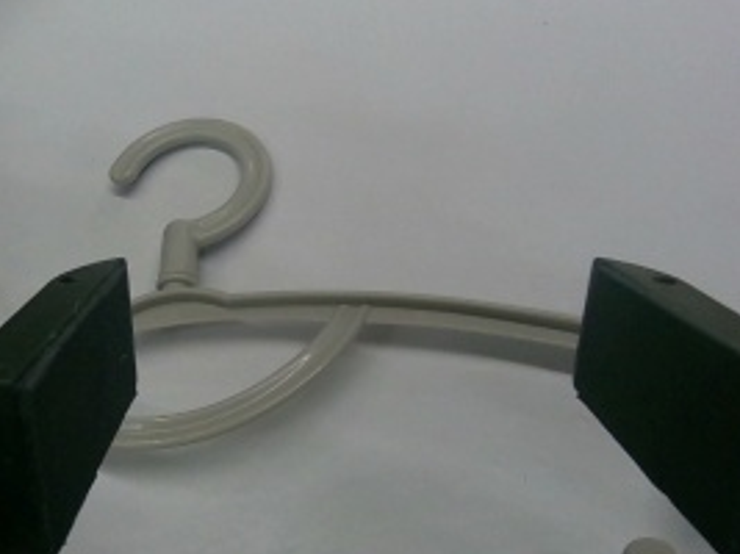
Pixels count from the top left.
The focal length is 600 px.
**Question:** Can you tell if the hook seen at <253, 175> is more than 20 inches away from the camera?
**Answer:** no

**Question:** From the camera, how far is the spot at pixel <84, 439> in inches? A rough figure will do. Use a full sentence.
**Answer:** The estimated depth of the spot at pixel <84, 439> from the camera is 3 inches.

**Question:** Depth reading at the spot at pixel <175, 20> in inches? A rough figure will do. Use a full sentence.
**Answer:** The estimated depth of the spot at pixel <175, 20> from the camera is 11 inches.

**Question:** the depth at the spot at pixel <228, 333> in inches? A rough figure will do. Use a full sentence.
**Answer:** The distance from the camera to the spot at pixel <228, 333> is 8 inches.

**Question:** How far is the spot at pixel <145, 483> from where the picture was taken in inches? A rough figure will do. Use a full sentence.
**Answer:** The depth of the spot at pixel <145, 483> is 7 inches.

**Question:** Give me the range from the camera to the spot at pixel <162, 530>. (Unit: inches) A rough figure will do. Use a full sentence.
**Answer:** The distance between the lens and the spot at pixel <162, 530> is 7 inches.

